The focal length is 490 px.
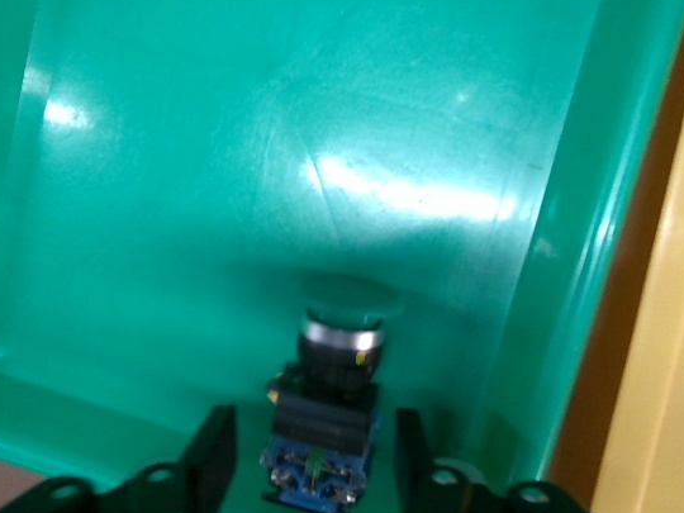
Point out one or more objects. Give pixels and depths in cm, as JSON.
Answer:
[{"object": "green-capped button", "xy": [336, 367], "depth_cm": 16.4}]

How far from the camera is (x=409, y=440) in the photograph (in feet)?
0.443

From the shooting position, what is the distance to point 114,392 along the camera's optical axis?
204 millimetres

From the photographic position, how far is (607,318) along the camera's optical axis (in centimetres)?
16.7

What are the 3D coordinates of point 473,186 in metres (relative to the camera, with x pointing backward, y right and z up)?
(-0.180, 0.048, 0.026)

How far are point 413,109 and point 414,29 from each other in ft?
0.095

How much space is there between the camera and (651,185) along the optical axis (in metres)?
0.155

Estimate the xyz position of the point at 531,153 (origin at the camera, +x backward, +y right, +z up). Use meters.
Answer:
(-0.176, 0.069, 0.037)

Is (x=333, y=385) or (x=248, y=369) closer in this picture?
(x=333, y=385)

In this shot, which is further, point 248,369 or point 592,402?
point 248,369

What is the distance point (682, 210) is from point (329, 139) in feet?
0.389

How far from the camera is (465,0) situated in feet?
0.578

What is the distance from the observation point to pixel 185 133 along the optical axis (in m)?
0.194

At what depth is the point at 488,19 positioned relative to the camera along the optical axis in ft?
0.575

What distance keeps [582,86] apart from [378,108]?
72mm

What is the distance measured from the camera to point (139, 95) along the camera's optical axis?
0.643ft

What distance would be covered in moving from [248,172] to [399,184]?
0.192 ft

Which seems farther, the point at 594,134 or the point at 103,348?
the point at 103,348
